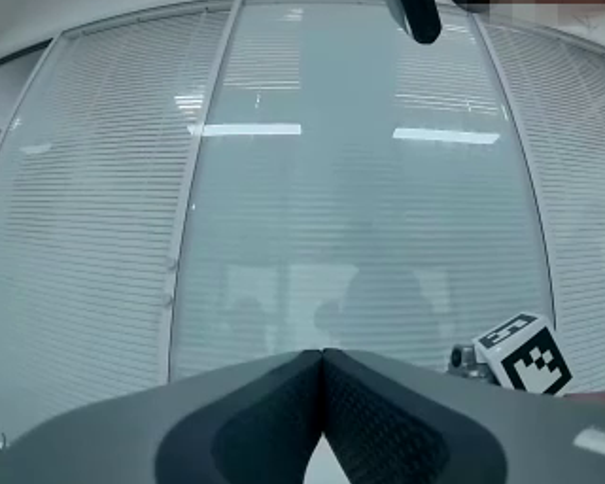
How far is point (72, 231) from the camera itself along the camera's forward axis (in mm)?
815

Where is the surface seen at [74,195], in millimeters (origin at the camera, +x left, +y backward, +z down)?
(788, -845, -141)

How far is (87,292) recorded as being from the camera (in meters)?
0.766

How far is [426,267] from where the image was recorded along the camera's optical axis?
711 mm

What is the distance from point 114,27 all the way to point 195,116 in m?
0.884

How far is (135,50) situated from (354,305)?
134.5 centimetres

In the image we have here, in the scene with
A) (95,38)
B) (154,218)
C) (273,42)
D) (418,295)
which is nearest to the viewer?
(418,295)

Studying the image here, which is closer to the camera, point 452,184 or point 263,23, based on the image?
point 452,184

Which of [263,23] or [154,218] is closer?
[154,218]

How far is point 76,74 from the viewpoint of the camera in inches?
39.07

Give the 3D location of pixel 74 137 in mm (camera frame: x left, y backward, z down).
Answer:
(887, -905, -378)

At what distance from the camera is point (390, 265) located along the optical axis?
72.0cm

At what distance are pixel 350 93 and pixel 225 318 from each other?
78.1cm

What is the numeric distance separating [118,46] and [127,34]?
79mm

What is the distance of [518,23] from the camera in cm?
90.4

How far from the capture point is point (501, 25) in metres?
0.905

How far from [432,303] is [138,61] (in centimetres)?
139.5

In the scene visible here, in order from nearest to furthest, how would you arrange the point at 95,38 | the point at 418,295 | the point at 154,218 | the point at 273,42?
the point at 418,295 < the point at 154,218 < the point at 273,42 < the point at 95,38

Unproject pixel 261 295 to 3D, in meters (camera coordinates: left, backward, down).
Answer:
(0.104, -0.731, 0.139)

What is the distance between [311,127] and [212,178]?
0.335 meters

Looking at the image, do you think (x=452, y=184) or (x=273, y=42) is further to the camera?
(x=273, y=42)

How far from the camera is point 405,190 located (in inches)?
30.01

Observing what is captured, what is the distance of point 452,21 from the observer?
91.2 cm
